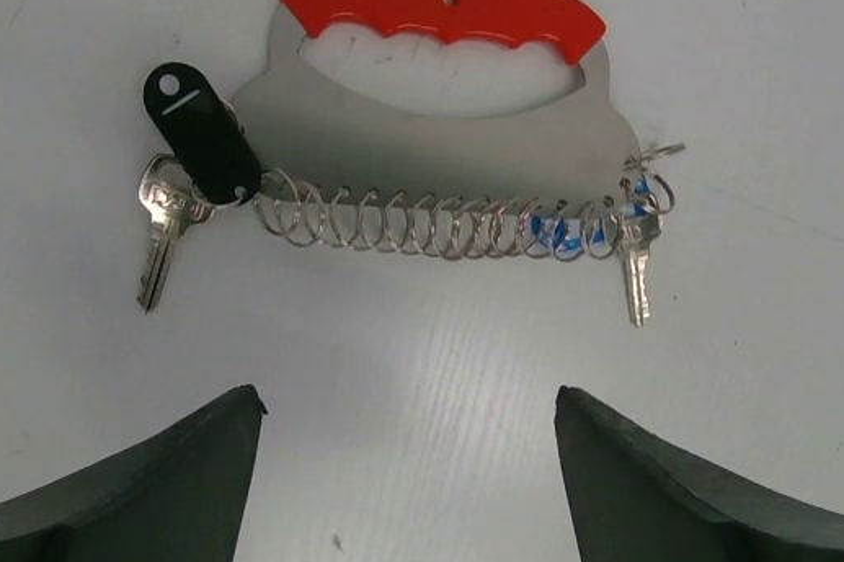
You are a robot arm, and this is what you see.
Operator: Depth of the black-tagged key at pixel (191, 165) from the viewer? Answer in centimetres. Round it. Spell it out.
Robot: Twenty-one centimetres
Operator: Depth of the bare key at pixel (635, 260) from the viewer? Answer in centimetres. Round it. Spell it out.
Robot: Twenty-five centimetres
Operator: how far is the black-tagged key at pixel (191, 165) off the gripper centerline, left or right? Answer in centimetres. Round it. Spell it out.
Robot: Seven centimetres left
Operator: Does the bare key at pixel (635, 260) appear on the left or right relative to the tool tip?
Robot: Right
